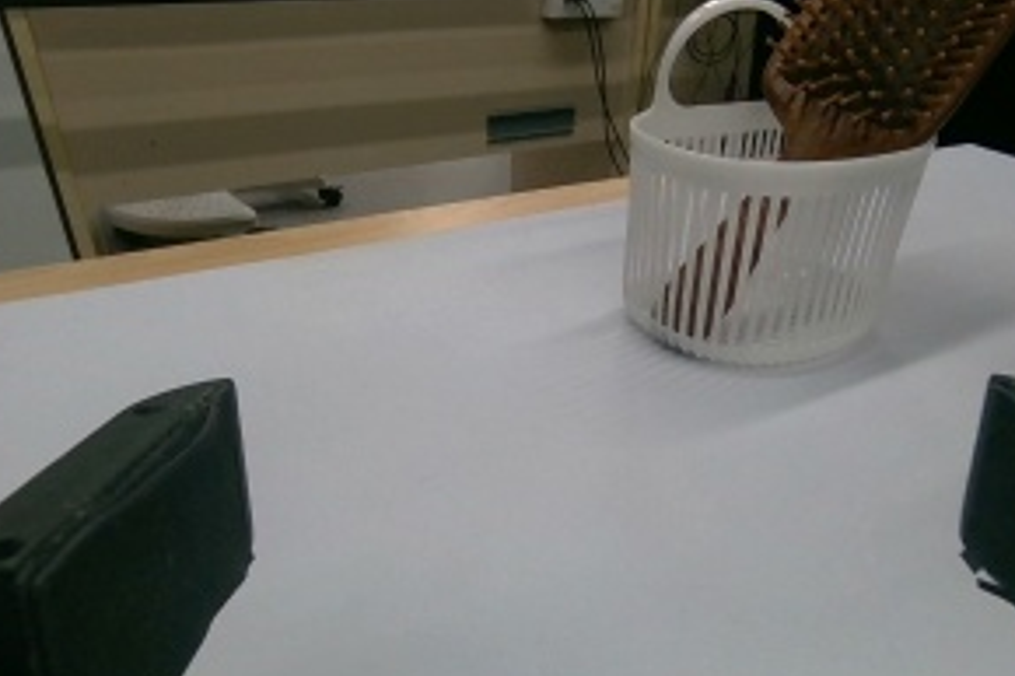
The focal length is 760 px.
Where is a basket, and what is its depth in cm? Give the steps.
Pixel: (761, 239)
Edge pixels: (631, 146), (901, 234)
Apparent span = √((901 - 631)² + (234 - 146)²) = 284 px
Physical span ≈ 12.1 cm
Depth = focal length · physical span / apparent span = 760 · 12.1 / 284 = 32.4 cm
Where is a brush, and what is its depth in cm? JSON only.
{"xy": [897, 36], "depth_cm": 31.1}
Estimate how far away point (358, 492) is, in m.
0.26
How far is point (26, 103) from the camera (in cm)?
116.3
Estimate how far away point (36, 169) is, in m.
1.21
